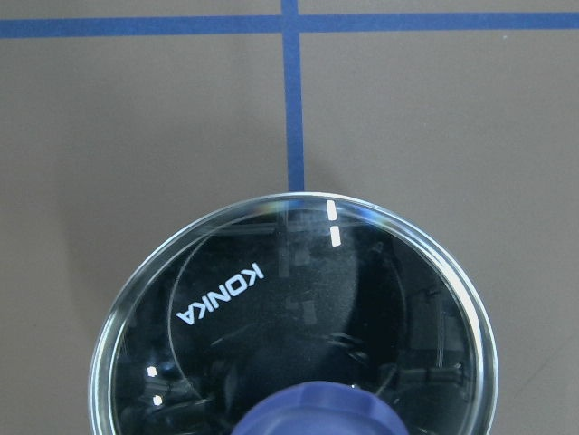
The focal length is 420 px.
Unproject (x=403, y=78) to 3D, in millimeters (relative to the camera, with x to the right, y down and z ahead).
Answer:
(70, -86, 256)

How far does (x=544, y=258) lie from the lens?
27.8 centimetres

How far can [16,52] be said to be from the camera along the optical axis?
237 millimetres

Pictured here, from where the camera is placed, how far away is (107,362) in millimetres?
199

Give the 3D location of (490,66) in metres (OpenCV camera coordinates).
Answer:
(0.125, -0.094, 0.259)

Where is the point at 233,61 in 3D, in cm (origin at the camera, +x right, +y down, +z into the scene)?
(-3.3, -9.3, 24.7)

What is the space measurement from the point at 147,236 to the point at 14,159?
0.288 feet

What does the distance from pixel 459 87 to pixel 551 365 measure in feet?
0.655

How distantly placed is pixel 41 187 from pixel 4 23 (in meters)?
0.093

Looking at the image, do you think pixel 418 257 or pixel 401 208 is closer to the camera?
pixel 418 257

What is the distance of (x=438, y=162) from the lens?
0.264 meters

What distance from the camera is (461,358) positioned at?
22.2 cm

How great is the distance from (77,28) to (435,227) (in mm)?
245

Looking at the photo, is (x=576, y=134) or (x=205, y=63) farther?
(x=576, y=134)

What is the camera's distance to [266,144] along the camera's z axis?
254mm

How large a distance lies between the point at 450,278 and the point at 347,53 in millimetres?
143

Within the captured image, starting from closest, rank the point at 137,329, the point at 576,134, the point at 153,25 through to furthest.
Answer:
the point at 137,329 < the point at 153,25 < the point at 576,134

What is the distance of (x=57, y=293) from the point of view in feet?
0.838

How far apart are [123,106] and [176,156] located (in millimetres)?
41

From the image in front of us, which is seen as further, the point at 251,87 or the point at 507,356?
the point at 507,356

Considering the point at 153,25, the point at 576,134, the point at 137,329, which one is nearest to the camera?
the point at 137,329

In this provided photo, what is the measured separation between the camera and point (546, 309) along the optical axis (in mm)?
283

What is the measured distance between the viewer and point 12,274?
0.252 meters
